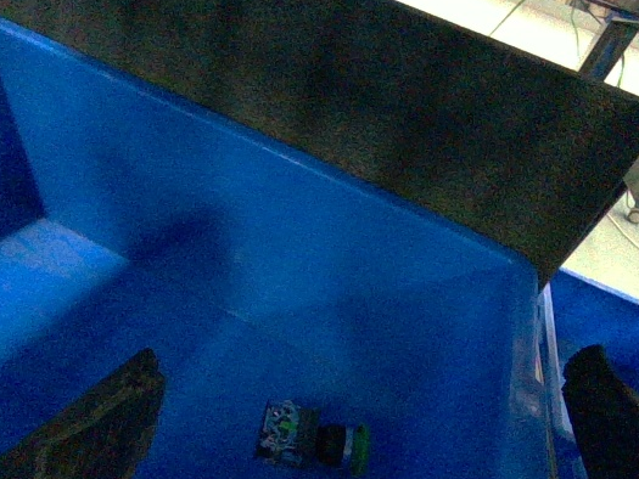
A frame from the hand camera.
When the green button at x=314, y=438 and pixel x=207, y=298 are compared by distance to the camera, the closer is the green button at x=314, y=438.
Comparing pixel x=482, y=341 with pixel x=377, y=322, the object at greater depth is pixel x=377, y=322.
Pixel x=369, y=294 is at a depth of thirty-five centimetres.
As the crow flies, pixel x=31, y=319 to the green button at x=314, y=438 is twenty-four centimetres.
